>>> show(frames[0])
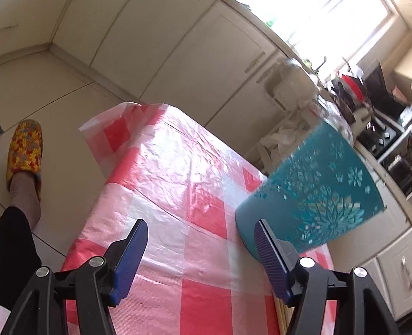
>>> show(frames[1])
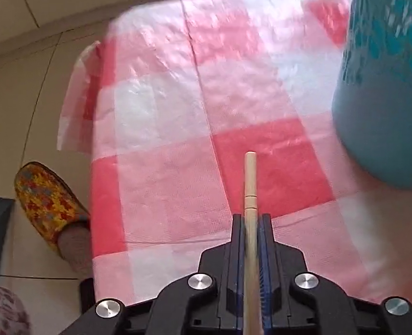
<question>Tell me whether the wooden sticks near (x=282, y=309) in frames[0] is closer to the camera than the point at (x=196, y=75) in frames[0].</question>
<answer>yes</answer>
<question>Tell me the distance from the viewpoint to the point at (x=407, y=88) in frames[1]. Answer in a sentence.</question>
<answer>The distance from the camera to the point at (x=407, y=88) in frames[1] is 9.5 cm.</answer>
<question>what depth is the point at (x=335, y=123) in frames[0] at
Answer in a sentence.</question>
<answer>The camera is separated from the point at (x=335, y=123) in frames[0] by 71.2 cm.</answer>
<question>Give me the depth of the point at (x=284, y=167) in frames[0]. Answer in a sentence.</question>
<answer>The camera is separated from the point at (x=284, y=167) in frames[0] by 21.3 cm.</answer>
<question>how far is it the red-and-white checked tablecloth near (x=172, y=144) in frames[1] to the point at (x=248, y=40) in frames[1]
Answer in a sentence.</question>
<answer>The red-and-white checked tablecloth near (x=172, y=144) in frames[1] and the point at (x=248, y=40) in frames[1] are 10.2 cm apart.</answer>
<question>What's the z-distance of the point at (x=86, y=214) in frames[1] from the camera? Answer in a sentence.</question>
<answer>The distance between the camera and the point at (x=86, y=214) in frames[1] comes out to 52.0 cm.</answer>
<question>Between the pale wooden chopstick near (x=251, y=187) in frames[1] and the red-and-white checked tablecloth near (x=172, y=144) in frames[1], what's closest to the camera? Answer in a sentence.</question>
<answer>Depth-wise, of the pale wooden chopstick near (x=251, y=187) in frames[1] and the red-and-white checked tablecloth near (x=172, y=144) in frames[1], the nearer is the pale wooden chopstick.</answer>
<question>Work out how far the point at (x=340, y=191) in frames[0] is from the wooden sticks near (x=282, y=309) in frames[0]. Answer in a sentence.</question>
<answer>The vector from the point at (x=340, y=191) in frames[0] to the wooden sticks near (x=282, y=309) in frames[0] has a length of 14.7 cm.</answer>
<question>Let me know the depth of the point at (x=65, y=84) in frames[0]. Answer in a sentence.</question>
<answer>Seen from the camera, the point at (x=65, y=84) in frames[0] lies at a depth of 76.5 cm.</answer>
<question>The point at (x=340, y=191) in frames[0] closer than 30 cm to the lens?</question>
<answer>yes</answer>
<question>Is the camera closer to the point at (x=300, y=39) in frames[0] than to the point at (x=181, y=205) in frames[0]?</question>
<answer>no</answer>
